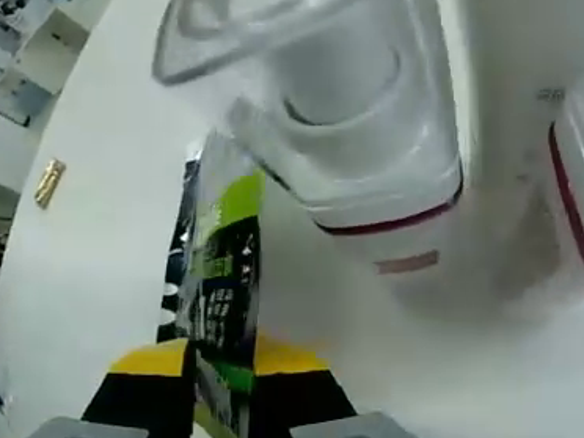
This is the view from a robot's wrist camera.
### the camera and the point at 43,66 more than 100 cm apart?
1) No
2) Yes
2)

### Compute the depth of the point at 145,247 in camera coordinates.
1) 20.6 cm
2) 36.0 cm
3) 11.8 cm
1)

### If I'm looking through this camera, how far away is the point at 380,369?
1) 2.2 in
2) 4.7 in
2)

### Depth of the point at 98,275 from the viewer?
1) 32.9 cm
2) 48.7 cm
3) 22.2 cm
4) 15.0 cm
3)

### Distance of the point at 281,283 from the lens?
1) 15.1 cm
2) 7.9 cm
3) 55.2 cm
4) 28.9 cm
1)

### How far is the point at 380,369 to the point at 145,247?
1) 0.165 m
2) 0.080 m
1)

